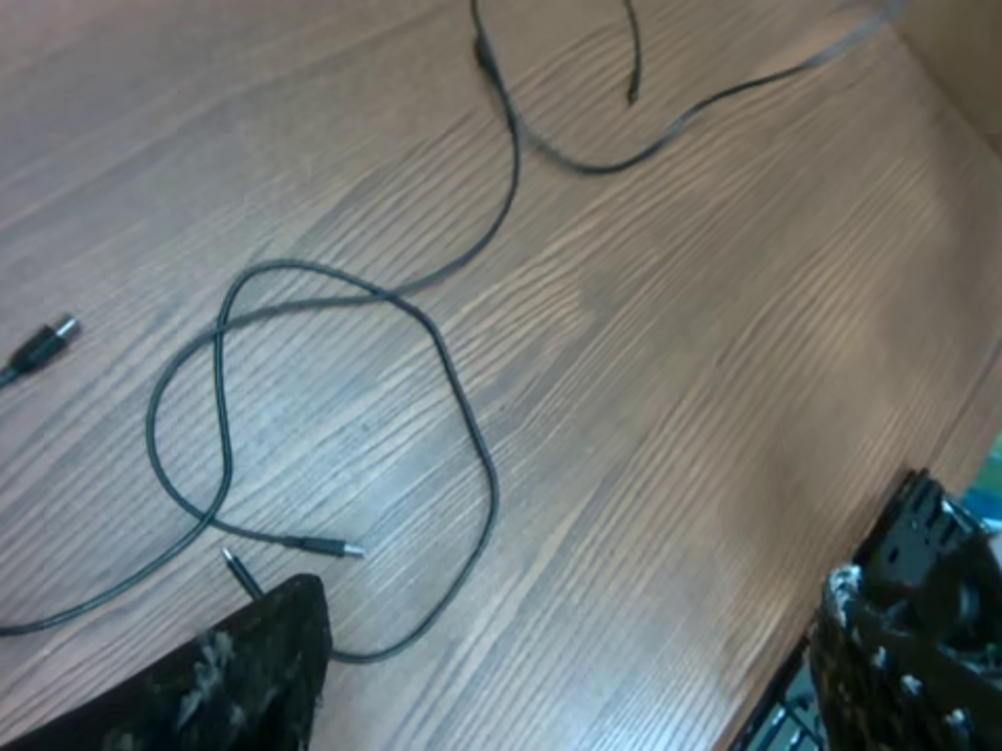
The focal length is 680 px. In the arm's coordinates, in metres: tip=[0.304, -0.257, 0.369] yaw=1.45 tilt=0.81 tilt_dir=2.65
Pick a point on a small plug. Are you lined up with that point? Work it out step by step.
Small plug: at (42, 347)
Where the gripper would land, going straight down: (365, 584)
Gap right in the picture ≈ -0.197 m
Gap up in the picture ≈ 0.131 m
Picture right, in the arm's axes = (cos(yaw), sin(yaw)) = (cos(1.45), sin(1.45)) = (0.121, 0.993)
Picture up, in the arm's axes = (-sin(yaw), cos(yaw)) = (-0.993, 0.121)
Move = gap right × picture right + gap up × picture up = -0.197 × (0.121, 0.993) + 0.131 × (-0.993, 0.121) = (-0.154, -0.180) m
New position = tip + move = (0.304, -0.257) + (-0.154, -0.180) = (0.150, -0.437) m
Distance to move = √((-0.154)² + (-0.180)²) = 0.237 m
Lined up (within 0.02 m)? 0.237 ≥ 0.02, so no
